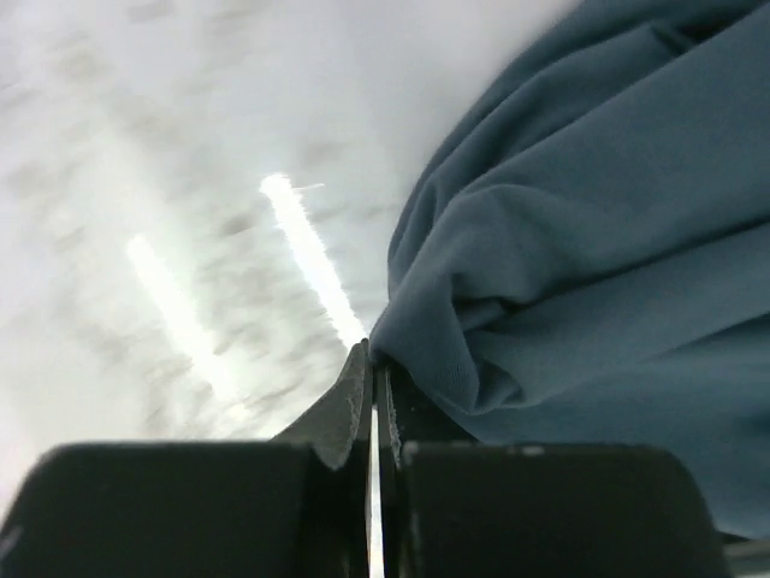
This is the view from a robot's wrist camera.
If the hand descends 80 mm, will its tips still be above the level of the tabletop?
no
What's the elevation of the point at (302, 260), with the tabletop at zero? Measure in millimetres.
approximately 0 mm
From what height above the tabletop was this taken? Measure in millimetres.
approximately 189 mm
